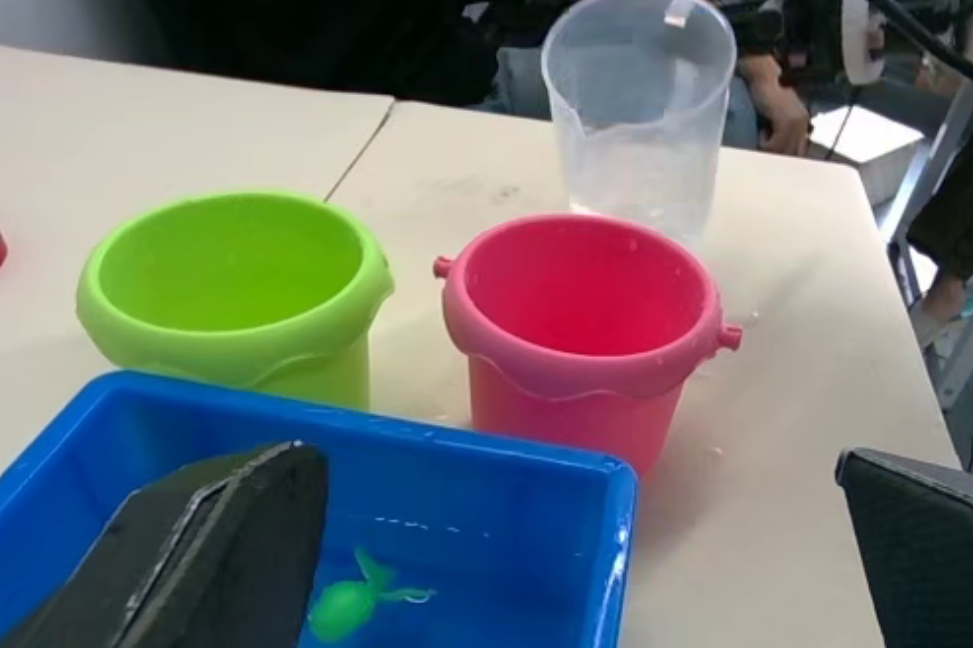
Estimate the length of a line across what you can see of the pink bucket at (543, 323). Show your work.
Physical size ≈ 10.5 cm
Opposite edges: (444, 296), (699, 366)
Apparent size = sqrt((699 - 444)^2 + (366 - 296)^2) = 264 px
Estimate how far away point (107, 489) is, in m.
0.269
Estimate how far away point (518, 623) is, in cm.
28.0
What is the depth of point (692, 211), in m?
0.444
